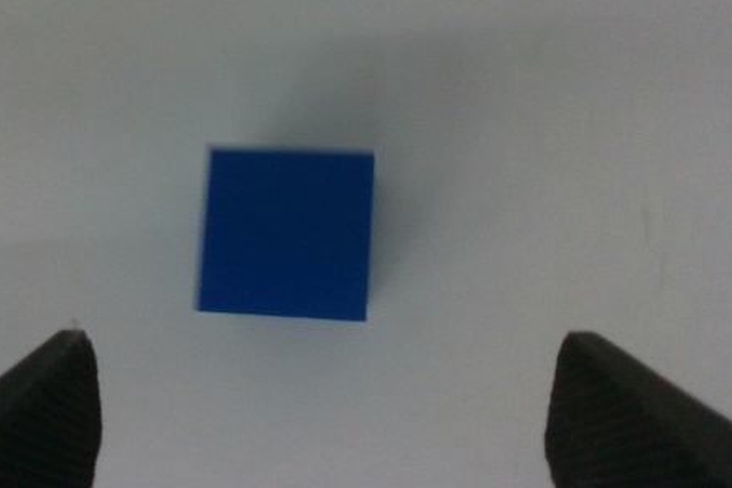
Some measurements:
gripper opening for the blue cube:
4.8 centimeters
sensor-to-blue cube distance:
21.7 centimeters
